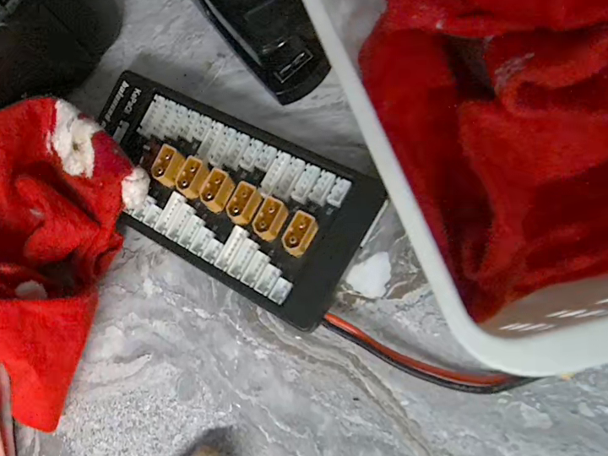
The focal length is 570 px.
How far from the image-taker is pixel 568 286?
25.1 cm

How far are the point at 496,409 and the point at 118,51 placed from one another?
0.243 m

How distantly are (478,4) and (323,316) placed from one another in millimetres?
119

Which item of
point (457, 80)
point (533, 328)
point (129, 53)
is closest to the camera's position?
point (533, 328)

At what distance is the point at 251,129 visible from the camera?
27.9cm

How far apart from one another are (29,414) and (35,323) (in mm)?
55

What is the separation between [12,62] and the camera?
25.2 cm

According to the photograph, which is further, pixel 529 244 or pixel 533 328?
pixel 529 244

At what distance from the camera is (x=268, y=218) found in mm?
264

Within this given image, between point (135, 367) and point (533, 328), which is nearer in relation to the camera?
point (533, 328)

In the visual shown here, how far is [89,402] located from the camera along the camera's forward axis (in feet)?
0.919

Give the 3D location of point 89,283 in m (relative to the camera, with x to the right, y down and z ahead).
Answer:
(-0.109, 0.026, 0.281)

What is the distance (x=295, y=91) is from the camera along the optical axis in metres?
0.294

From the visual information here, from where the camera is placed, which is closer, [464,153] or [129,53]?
[464,153]

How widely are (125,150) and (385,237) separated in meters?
0.129

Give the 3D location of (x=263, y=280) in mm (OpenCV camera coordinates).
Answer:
(-19, 22, 266)

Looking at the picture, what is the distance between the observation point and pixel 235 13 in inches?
10.62

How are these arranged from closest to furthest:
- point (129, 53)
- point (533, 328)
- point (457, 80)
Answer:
point (533, 328)
point (457, 80)
point (129, 53)

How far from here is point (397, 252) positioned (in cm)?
28.0

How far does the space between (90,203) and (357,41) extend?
14.1 centimetres

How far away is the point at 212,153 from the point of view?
0.281m

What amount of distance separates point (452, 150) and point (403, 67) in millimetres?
35

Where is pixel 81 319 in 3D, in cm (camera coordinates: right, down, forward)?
(-9.9, 3.9, 24.5)
